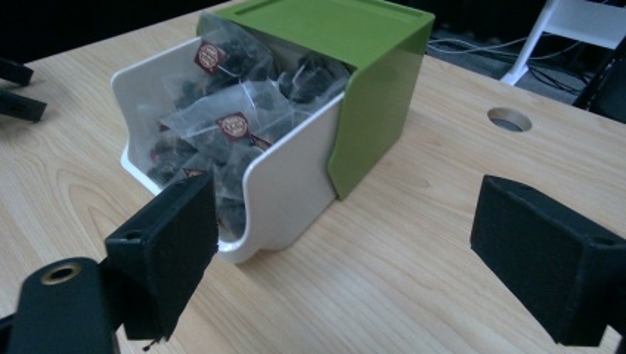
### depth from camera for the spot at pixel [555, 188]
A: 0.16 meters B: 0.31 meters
B: 0.31 meters

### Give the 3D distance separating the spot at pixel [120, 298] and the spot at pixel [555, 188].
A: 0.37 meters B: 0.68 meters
A: 0.37 meters

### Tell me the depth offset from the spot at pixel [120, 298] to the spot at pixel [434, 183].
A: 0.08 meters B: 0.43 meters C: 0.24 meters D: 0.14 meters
C: 0.24 meters

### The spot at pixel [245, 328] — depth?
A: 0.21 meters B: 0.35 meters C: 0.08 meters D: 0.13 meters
A: 0.21 meters

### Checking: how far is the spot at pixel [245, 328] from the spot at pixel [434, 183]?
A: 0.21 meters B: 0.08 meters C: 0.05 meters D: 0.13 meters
A: 0.21 meters

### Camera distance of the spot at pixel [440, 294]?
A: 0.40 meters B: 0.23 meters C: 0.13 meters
B: 0.23 meters

